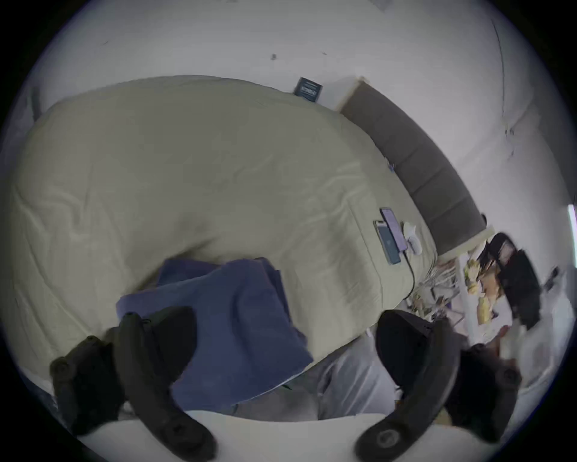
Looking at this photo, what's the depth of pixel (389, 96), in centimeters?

100.8 cm

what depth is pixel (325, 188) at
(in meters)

0.427 m

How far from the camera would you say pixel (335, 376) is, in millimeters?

241 mm

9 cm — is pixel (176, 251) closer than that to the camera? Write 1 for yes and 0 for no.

0

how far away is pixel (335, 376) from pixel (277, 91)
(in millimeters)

1157 mm

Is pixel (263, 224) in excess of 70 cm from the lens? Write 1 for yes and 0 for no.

0

